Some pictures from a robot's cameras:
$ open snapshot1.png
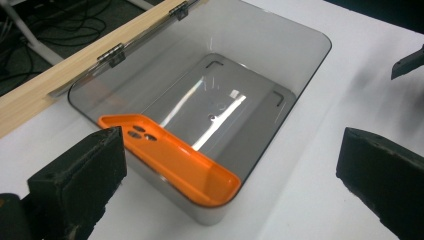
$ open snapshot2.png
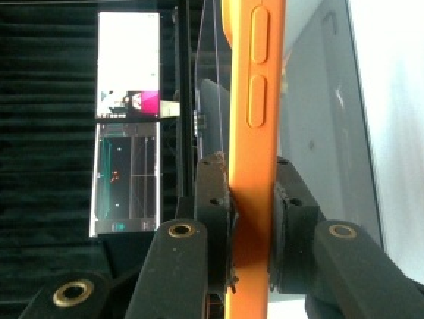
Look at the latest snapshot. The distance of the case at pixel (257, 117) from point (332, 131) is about 7.4in.
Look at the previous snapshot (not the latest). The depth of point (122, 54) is 8.9in.
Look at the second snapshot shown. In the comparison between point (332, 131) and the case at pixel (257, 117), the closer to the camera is the case at pixel (257, 117).
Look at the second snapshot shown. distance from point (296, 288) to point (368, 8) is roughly 7.8in
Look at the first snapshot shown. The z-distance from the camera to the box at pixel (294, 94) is 12.6in.
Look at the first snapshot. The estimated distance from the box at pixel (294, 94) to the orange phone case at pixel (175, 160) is 7.8in.
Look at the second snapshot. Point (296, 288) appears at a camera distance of 3.3in.
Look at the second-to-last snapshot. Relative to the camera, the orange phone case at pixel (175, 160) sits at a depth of 9.6in.
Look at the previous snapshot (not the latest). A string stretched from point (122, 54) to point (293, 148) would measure 9.0in.
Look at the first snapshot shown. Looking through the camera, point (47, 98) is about 11.9in away.
